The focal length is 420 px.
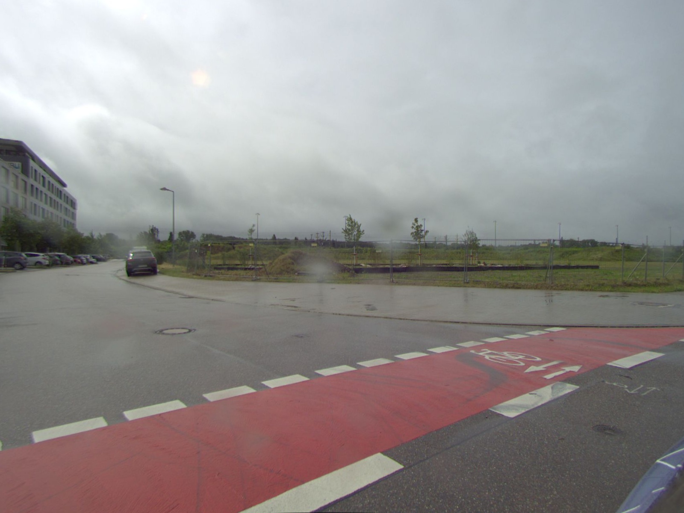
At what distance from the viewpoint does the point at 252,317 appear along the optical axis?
974 cm

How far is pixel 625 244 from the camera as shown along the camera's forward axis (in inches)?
737

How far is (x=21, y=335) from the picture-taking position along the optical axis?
7282 mm

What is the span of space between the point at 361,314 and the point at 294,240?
10837 millimetres

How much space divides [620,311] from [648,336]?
3.20 metres

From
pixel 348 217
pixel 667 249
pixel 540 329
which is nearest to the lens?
pixel 540 329

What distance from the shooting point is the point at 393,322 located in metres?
9.35

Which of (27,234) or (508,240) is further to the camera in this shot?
(27,234)

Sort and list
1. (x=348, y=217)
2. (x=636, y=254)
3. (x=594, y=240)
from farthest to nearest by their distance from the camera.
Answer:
(x=348, y=217) > (x=636, y=254) > (x=594, y=240)

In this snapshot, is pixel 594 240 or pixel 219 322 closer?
pixel 219 322

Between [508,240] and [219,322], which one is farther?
[508,240]

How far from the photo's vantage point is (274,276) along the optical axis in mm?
23364

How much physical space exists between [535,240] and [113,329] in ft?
54.3

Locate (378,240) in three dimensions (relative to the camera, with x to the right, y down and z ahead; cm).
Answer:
(175, -72, 2029)

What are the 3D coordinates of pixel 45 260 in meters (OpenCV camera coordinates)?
(-29.00, 0.42, 40.64)

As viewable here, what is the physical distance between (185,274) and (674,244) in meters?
27.6

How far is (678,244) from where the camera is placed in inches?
961

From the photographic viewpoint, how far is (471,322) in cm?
925

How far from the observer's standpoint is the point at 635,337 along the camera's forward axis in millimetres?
7729

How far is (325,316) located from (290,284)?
985 centimetres

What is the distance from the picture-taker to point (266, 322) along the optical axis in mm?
9109

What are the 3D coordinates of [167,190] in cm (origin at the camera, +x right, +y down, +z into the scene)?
(-1677, -610, 4016)

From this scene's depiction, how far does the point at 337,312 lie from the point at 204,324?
3.78 m
